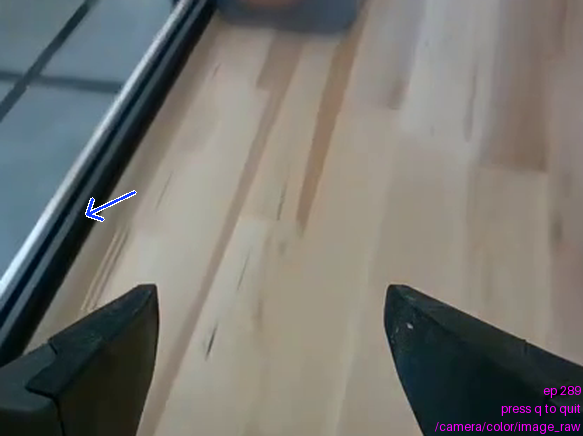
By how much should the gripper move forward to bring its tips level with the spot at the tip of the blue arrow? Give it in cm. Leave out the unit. 19.6
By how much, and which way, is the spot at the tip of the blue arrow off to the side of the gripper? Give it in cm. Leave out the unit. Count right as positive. -11.1
